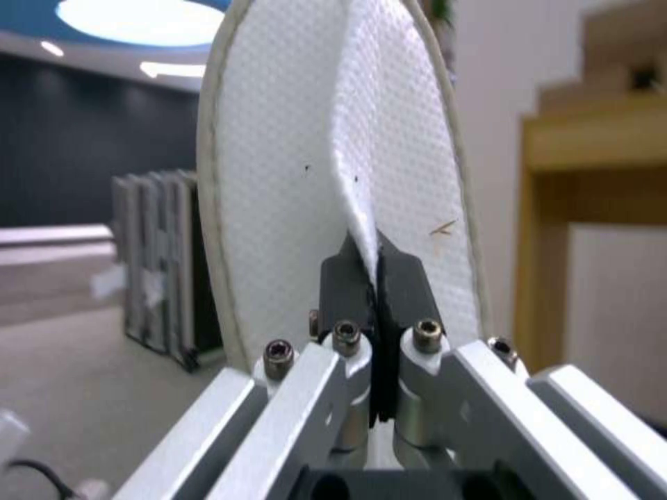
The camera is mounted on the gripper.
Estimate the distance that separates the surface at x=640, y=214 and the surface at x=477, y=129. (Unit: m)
0.75 metres.
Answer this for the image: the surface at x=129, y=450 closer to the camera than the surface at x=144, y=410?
Yep.
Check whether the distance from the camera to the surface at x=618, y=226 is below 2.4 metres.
Yep.
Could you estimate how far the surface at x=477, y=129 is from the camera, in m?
1.55 metres.
